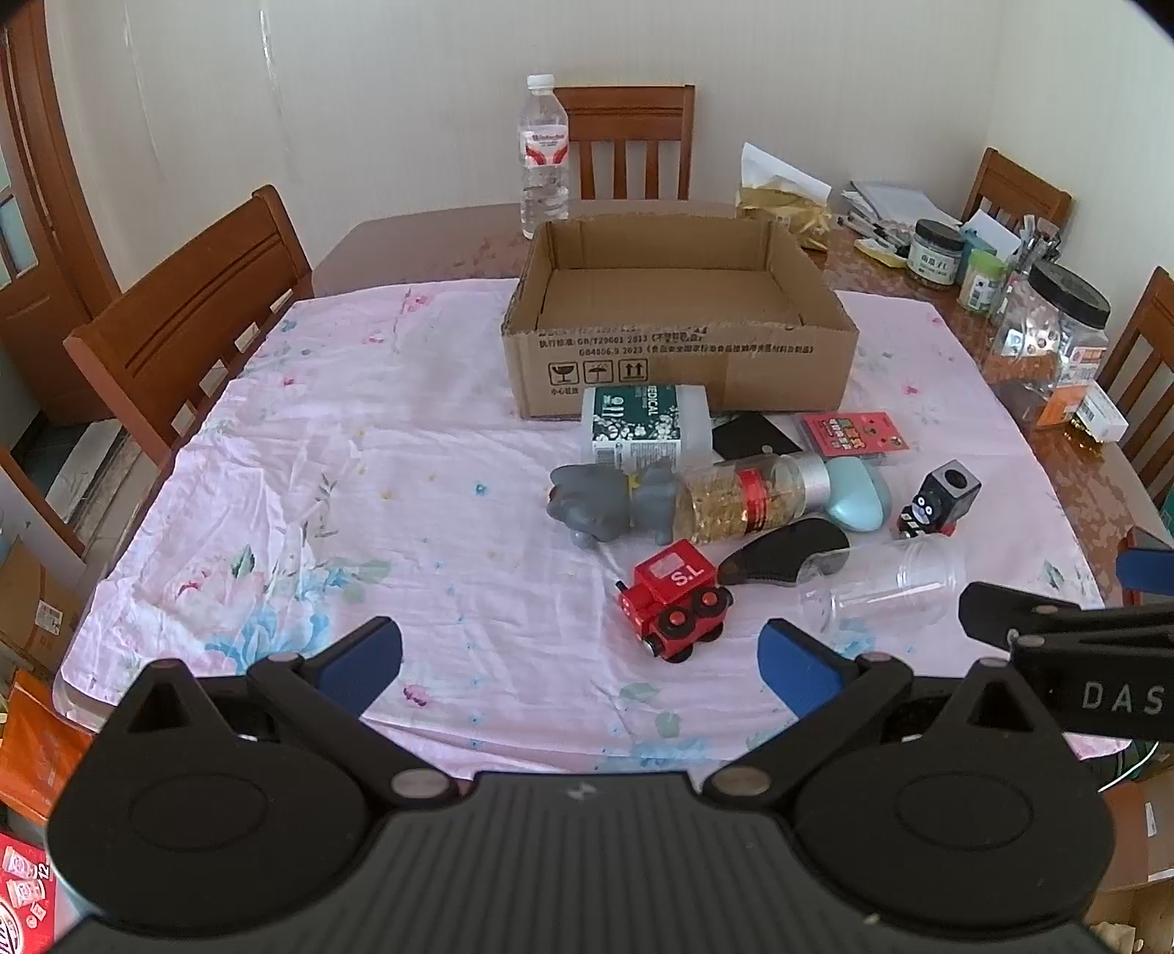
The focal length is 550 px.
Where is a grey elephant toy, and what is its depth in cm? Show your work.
Pixel: (596, 501)
Edges: (546, 506), (676, 504)
Apparent span = sqrt((676 - 546)^2 + (506 - 504)^2) = 130 px
True span: about 7.1 cm
Depth = focal length * true span / apparent span = 550 * 7.1 / 130 = 30.0 cm
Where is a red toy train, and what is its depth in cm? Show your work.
Pixel: (674, 601)
Edges: (649, 559), (700, 641)
Apparent span = sqrt((700 - 649)^2 + (641 - 559)^2) = 97 px
True span: about 5.0 cm
Depth = focal length * true span / apparent span = 550 * 5.0 / 97 = 28.4 cm
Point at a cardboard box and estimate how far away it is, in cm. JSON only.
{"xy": [723, 306], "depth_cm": 48.8}
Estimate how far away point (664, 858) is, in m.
0.05
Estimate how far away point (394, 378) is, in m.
0.44
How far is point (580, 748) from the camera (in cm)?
24.3
